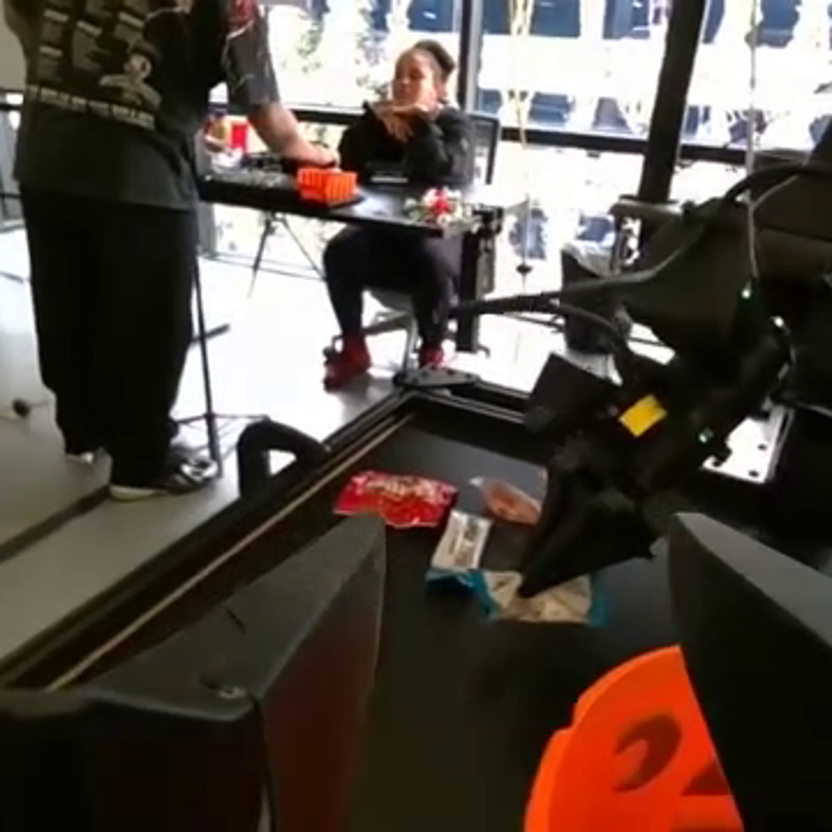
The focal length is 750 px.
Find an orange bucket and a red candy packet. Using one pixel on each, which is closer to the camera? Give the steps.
Orange bucket: pixel (632, 777), depth ≈ 27.4 cm
Red candy packet: pixel (407, 498), depth ≈ 58.3 cm
Comparison: 27.4 < 58.3
Answer: orange bucket
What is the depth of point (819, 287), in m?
0.409
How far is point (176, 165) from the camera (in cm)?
166.8
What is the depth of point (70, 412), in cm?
197.7
